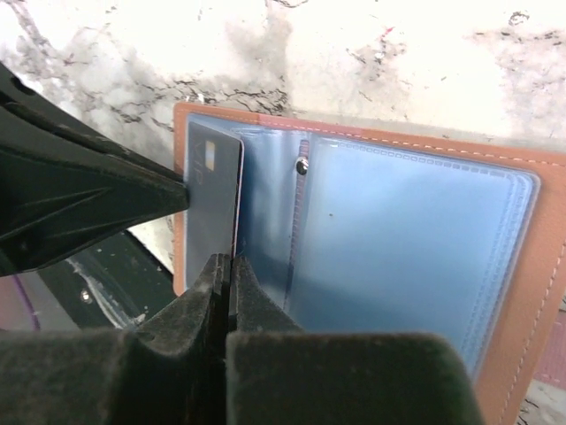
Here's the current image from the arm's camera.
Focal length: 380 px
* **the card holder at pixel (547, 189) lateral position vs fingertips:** right 3 in
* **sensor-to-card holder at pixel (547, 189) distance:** 4 in
